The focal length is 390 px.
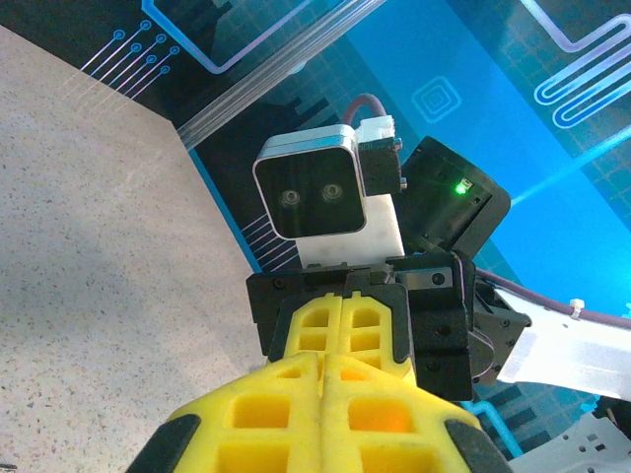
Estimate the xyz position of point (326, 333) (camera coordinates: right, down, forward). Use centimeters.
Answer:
(0.4, 3.6, 14.1)

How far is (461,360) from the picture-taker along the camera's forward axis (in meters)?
0.17

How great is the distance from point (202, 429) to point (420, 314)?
136 millimetres

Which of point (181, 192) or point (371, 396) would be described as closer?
point (371, 396)

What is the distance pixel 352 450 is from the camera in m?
0.06

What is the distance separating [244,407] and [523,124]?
77.5 centimetres

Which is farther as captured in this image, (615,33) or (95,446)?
(615,33)

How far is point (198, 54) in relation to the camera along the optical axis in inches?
27.71

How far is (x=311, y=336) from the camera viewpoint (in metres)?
0.14

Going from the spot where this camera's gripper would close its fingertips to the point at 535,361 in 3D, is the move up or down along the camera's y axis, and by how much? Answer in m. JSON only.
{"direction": "down", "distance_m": 0.056}

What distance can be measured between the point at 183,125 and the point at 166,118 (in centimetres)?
4.8

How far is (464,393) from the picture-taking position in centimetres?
17.3

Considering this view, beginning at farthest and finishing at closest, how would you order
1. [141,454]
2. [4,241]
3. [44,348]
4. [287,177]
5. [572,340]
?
[4,241] > [44,348] > [572,340] > [287,177] > [141,454]

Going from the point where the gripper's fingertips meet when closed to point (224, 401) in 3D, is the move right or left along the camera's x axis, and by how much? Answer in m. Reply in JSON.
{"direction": "left", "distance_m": 0.018}

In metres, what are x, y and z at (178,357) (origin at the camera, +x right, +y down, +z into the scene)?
(-0.150, 0.134, 0.421)

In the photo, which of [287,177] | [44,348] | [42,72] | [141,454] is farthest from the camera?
[42,72]

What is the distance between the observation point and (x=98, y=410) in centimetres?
30.3

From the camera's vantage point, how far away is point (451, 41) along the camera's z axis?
741mm

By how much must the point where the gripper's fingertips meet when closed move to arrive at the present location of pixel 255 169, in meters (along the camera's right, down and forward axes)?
(-0.025, -0.061, 0.062)

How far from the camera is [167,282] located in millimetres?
483

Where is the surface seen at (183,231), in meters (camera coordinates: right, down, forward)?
(-0.205, -0.008, 0.597)

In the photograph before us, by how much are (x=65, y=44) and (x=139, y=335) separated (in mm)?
457

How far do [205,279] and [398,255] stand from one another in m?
0.43

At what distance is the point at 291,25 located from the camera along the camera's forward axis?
2.489 ft

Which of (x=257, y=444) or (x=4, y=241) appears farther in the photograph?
(x=4, y=241)

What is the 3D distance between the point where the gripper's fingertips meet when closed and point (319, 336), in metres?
0.05

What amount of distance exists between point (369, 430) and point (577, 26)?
2.829ft
